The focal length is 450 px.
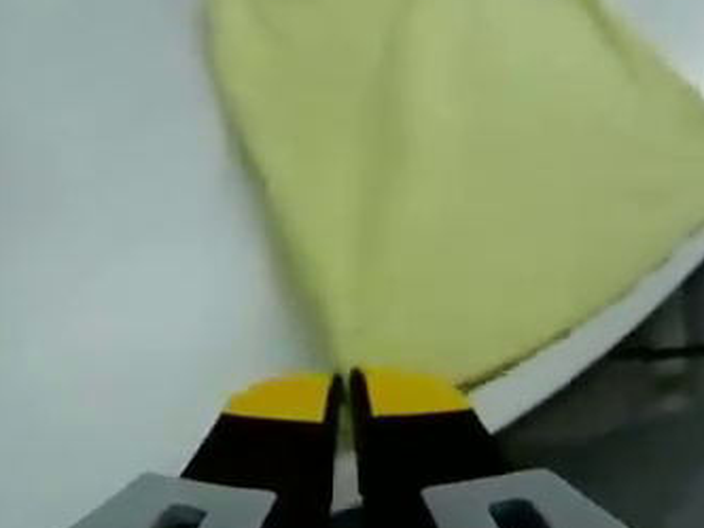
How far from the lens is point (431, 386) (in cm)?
10.8

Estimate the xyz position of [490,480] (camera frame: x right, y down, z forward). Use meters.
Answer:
(0.024, 0.039, 0.070)

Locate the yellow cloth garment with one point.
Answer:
(461, 160)

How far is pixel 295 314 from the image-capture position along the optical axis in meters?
0.176

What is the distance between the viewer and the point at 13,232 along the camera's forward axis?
0.161m

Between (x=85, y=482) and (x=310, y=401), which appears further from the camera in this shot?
(x=85, y=482)

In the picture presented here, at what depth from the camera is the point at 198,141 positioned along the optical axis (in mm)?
207

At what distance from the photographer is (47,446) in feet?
0.420

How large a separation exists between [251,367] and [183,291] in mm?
41

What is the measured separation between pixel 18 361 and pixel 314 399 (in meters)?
0.124

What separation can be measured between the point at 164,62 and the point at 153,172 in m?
0.085

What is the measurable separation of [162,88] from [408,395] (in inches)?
8.15

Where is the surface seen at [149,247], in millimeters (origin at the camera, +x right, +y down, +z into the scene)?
(-84, -4, 176)

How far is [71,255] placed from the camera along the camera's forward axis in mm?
165

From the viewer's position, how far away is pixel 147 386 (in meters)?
0.150

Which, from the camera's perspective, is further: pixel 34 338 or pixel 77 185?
pixel 77 185

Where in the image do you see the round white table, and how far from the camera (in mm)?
(58, 85), 204 mm

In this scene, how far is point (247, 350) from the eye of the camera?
0.544 feet

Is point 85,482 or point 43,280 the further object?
point 43,280
